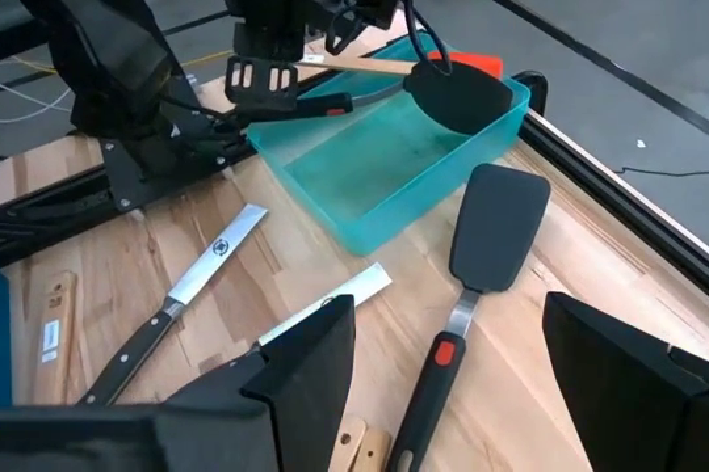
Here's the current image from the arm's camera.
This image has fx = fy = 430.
* **the black spatula seen at column 506, row 196 lateral position vs fingertips:** 0.07 metres right
* **TCP to the black spatula seen at column 506, row 196 along tool axis:** 0.30 metres
